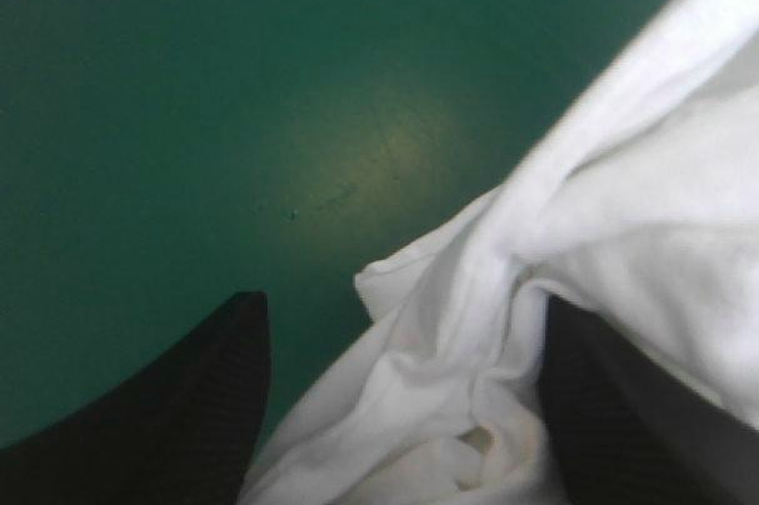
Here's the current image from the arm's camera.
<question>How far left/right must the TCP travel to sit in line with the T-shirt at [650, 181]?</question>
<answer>right: 4.3 centimeters</answer>
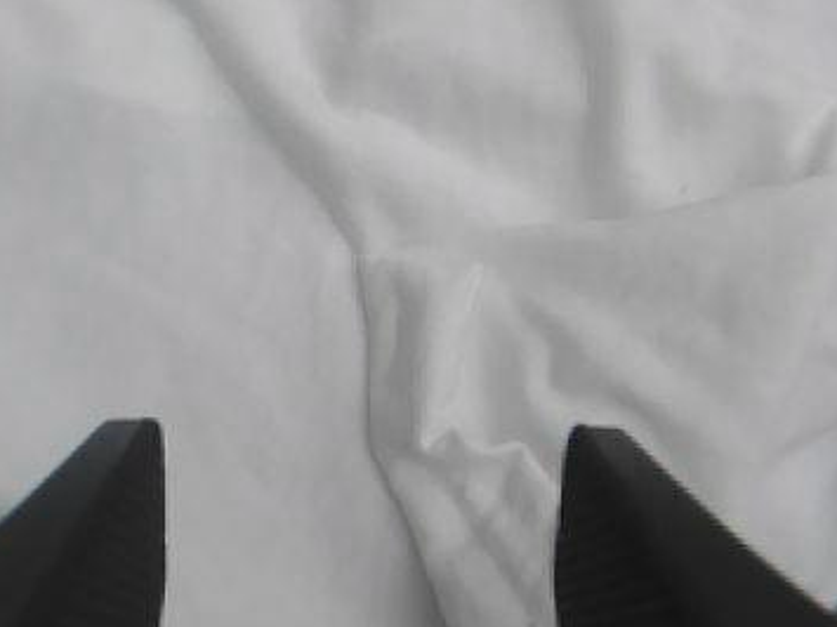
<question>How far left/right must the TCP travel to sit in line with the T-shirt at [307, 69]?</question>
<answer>left: 1.1 centimeters</answer>
